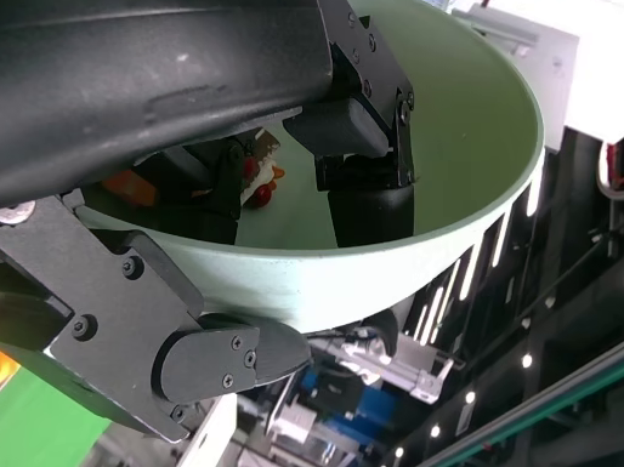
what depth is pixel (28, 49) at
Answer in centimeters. 6.3cm
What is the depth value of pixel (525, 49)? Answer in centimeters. 119.6cm
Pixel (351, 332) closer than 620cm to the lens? Yes
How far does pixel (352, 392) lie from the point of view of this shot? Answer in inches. 122.8in
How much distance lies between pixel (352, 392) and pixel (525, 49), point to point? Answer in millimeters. 2476mm
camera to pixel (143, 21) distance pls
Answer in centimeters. 7.0cm
